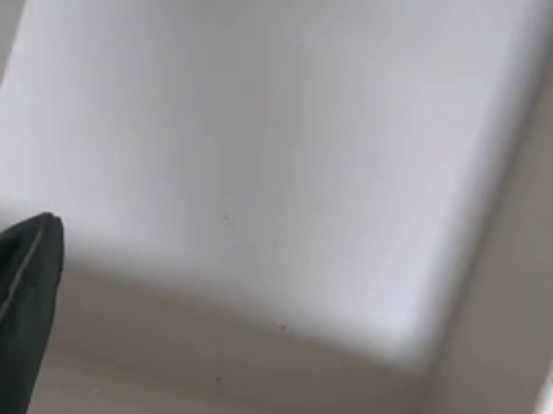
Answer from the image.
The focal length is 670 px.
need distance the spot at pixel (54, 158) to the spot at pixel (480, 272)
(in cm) 27.3 centimeters.
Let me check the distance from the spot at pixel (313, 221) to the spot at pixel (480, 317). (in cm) 11.8 centimeters.
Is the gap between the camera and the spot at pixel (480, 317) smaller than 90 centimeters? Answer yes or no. Yes.
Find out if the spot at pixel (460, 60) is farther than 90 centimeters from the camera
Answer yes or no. No.
